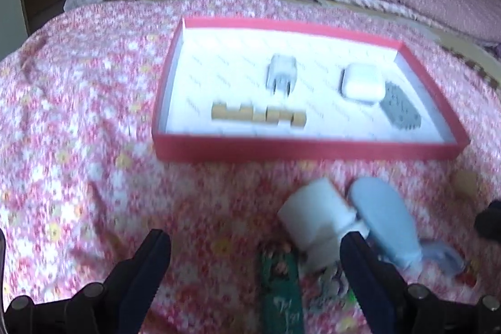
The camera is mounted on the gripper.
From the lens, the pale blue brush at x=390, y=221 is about 16.1 centimetres away.
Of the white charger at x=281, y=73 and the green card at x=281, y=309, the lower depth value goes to the green card.
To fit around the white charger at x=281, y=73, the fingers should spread 2.7 centimetres.
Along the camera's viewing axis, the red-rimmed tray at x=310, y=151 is 19.4 centimetres out.
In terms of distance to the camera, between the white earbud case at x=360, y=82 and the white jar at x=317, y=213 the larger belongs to the white earbud case.
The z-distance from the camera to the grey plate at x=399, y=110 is 25.1 centimetres.
